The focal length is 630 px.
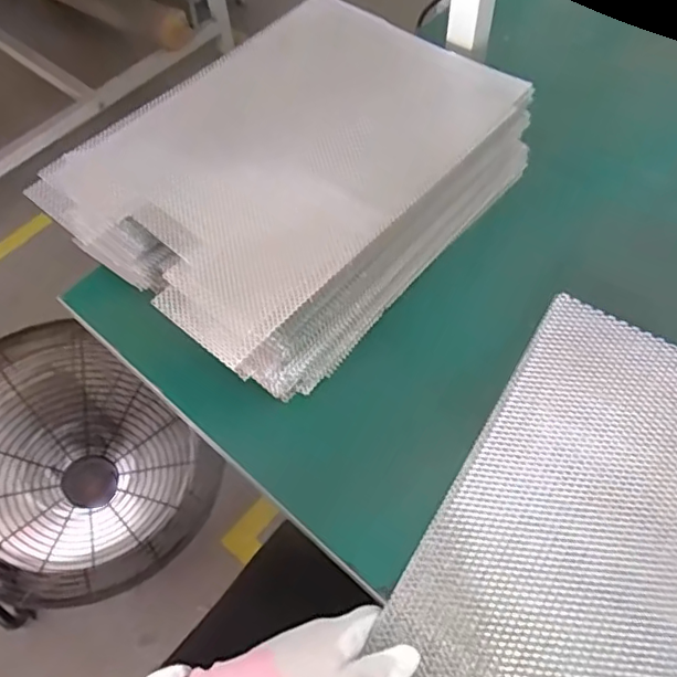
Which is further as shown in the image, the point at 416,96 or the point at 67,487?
the point at 67,487

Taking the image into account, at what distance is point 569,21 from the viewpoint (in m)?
0.709

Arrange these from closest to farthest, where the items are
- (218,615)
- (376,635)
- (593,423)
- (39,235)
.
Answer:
1. (376,635)
2. (593,423)
3. (218,615)
4. (39,235)

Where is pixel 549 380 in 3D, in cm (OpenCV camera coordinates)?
(16.3, 3.2, 49.0)

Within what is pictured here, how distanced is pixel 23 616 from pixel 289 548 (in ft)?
2.062

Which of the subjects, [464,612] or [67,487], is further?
[67,487]

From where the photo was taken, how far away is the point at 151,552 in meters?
1.056

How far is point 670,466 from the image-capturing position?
0.460 metres

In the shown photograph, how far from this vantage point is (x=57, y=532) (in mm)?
936

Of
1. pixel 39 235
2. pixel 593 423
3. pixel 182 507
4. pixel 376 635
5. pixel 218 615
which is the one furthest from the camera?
pixel 39 235

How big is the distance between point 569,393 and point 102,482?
0.731 m

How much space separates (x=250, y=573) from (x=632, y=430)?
0.414m

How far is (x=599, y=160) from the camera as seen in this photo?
29.95 inches

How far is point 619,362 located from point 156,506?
2.576ft

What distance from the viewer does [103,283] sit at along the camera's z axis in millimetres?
595

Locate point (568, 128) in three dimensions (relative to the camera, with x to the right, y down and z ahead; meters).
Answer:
(0.273, -0.249, 0.749)

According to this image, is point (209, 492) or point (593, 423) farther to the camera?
point (209, 492)

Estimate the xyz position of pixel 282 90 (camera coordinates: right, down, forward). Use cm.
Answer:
(-5.2, -23.0, 58.2)

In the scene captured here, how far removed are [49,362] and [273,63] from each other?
1.860 ft

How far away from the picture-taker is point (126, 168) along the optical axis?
1.903ft

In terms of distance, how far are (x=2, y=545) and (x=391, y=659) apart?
0.739 m

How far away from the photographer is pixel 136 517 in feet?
3.330

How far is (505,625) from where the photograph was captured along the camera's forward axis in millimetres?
405
